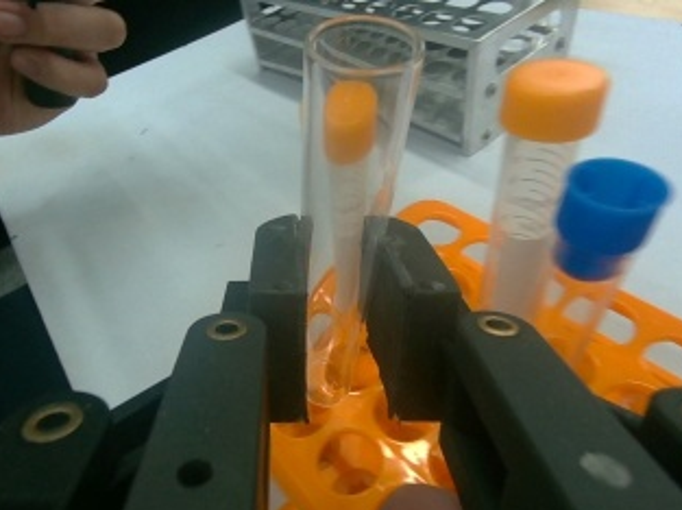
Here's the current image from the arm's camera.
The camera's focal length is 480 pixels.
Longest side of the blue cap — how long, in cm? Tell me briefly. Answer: Maybe 2.2 centimetres.
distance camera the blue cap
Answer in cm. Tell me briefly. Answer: Roughly 8.3 centimetres.
